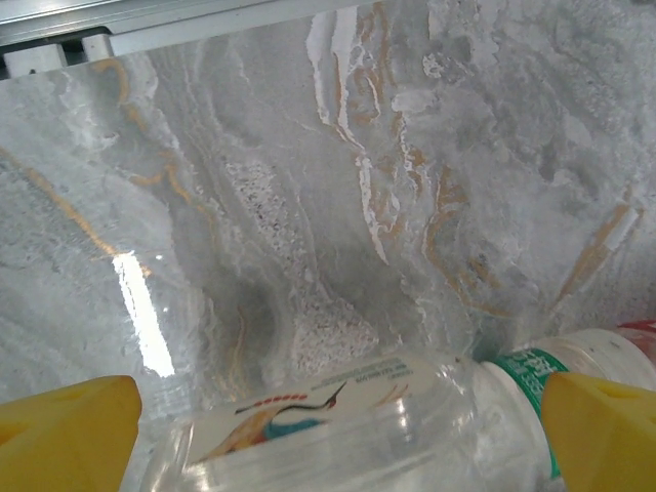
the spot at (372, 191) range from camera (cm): 15.4
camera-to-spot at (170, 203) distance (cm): 14.7
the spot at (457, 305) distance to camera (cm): 16.1
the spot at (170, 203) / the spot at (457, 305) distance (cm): 11.7
